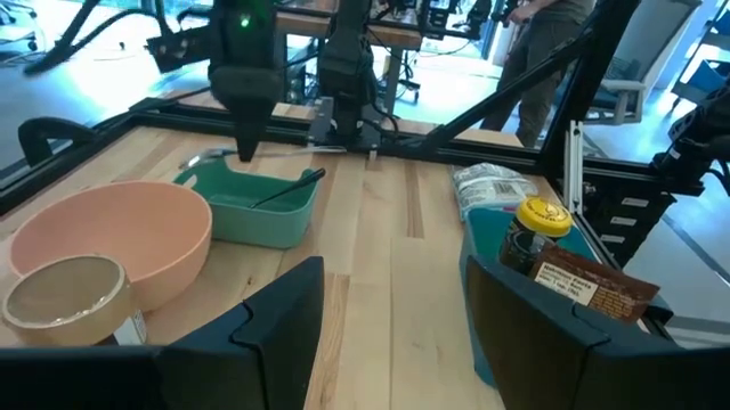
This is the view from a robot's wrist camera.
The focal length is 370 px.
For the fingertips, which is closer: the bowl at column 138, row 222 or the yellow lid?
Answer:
The yellow lid
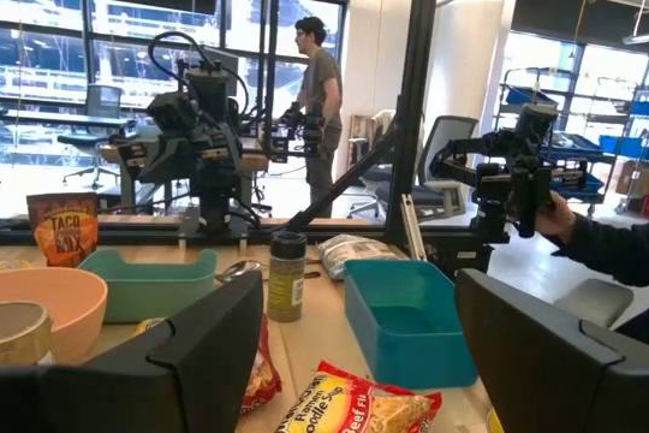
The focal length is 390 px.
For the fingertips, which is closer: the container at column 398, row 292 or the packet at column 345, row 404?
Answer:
The packet
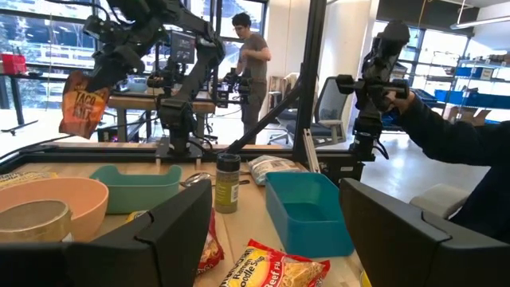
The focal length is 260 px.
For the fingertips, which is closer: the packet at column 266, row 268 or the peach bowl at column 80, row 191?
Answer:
The packet
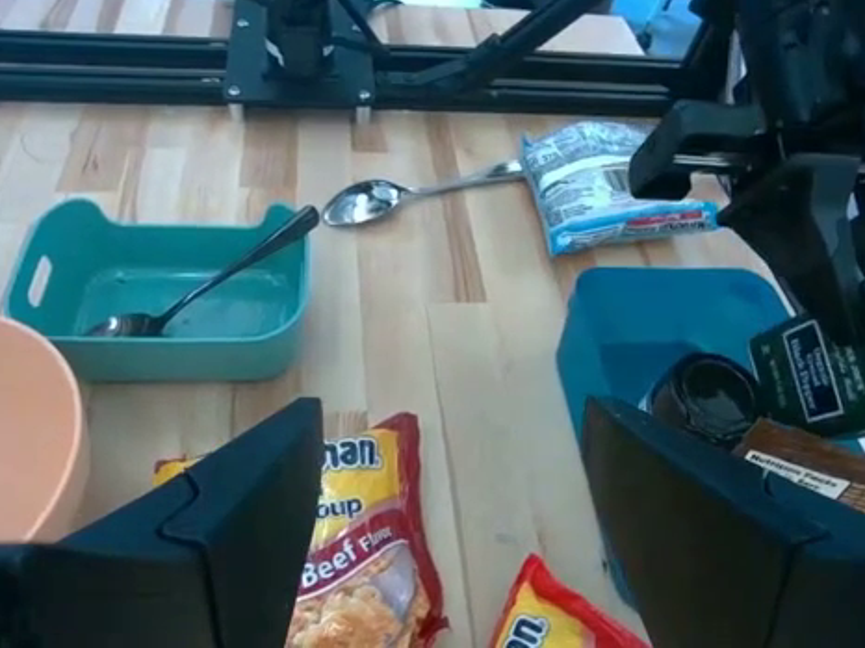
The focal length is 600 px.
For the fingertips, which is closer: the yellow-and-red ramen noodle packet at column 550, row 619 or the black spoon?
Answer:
The yellow-and-red ramen noodle packet
